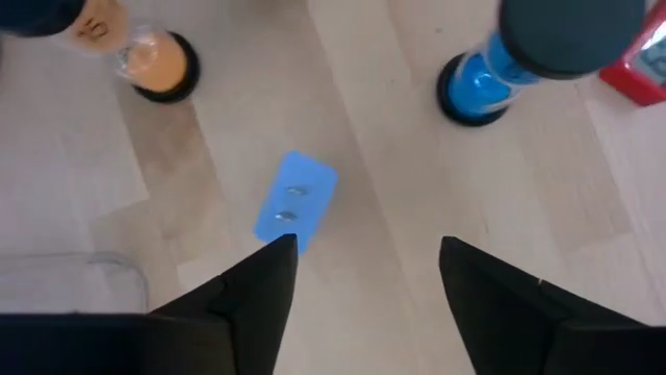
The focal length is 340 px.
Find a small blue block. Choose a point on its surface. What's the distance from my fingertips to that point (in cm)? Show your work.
Where the fingertips would meet: at (367, 250), depth: about 11.0 cm
Small blue block: at (292, 213), depth: about 16.0 cm
Ahead = object depth - fingertip depth = 16.0 - 11.0 = 5.0 cm
Right of the fingertips: about -3.1 cm
Down from the fingertips: about -0.9 cm
Distance = sqrt(ahead^2 + right^2 + down^2) = sqrt(5.0^2 + (-3.1)^2 + (-0.9)^2) = 6.0 cm
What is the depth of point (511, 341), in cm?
6.9
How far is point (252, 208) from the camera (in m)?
0.22
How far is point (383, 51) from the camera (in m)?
0.21
